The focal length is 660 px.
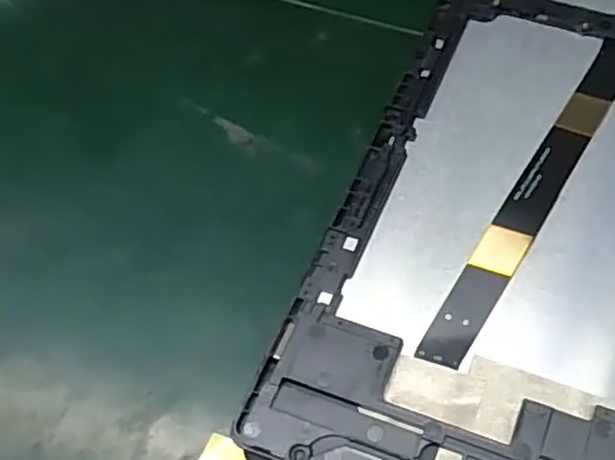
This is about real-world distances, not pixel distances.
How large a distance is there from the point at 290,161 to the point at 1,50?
0.152 metres

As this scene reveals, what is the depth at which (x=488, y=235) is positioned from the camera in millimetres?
202

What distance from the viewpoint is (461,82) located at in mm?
242

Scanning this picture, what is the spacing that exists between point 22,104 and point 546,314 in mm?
251

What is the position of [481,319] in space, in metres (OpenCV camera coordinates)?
(0.053, 0.027, 0.194)

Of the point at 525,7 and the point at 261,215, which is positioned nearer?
the point at 525,7

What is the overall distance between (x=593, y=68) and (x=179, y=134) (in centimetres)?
17.6

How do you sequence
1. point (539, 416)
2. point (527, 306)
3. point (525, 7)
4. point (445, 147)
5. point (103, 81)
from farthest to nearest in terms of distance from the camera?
point (103, 81) > point (525, 7) > point (445, 147) > point (527, 306) > point (539, 416)

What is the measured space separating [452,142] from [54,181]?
0.568ft

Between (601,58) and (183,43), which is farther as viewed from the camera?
(183,43)

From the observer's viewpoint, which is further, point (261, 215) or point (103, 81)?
point (103, 81)

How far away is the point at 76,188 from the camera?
30.4cm

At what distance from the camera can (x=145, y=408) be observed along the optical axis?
25.4 cm

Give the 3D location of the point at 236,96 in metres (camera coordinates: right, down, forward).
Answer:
(-0.030, -0.059, 0.320)

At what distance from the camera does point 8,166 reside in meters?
0.313

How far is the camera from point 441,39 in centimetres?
25.1

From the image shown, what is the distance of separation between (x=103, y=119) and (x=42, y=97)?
32 millimetres

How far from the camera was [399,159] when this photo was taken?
22.7cm

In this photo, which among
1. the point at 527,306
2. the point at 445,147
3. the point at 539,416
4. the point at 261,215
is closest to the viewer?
the point at 539,416

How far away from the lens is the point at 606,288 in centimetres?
19.3

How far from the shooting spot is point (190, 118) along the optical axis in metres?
0.315

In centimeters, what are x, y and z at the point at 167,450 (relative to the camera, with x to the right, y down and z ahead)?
(-4.9, 7.9, 24.3)

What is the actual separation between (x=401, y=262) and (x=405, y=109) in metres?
0.060
